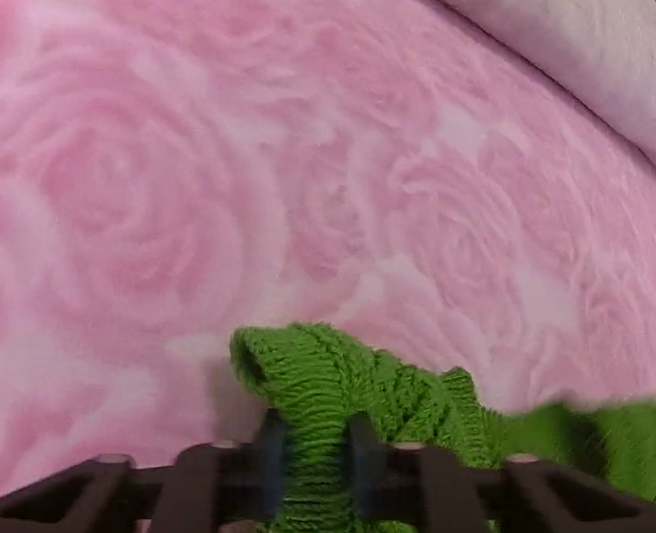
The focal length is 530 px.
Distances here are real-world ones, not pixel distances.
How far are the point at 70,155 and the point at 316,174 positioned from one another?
117 millimetres

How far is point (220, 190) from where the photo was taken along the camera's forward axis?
0.717ft

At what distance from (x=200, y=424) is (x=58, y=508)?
9.7 centimetres

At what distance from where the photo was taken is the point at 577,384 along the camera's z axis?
324mm

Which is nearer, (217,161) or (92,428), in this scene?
(92,428)

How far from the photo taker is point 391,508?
99mm

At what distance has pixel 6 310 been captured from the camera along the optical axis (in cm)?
14.9

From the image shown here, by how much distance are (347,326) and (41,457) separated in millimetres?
137

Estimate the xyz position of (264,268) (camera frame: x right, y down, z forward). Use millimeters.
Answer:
(-26, 1, 216)

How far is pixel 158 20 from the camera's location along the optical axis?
9.39 inches

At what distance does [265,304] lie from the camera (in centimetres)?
20.9

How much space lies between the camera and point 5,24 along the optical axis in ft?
0.613

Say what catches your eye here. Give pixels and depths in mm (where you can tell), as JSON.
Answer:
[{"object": "white-grey duvet", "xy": [578, 22], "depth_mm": 478}, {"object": "green knitted garment", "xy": [423, 402]}, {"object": "pink rose-patterned blanket", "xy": [65, 142], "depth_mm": 185}]

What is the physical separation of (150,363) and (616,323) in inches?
14.80

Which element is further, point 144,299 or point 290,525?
point 144,299

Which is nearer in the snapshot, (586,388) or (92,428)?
(92,428)

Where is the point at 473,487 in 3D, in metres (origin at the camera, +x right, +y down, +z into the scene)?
(0.026, 0.038, 0.084)

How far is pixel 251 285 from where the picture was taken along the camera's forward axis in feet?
0.685
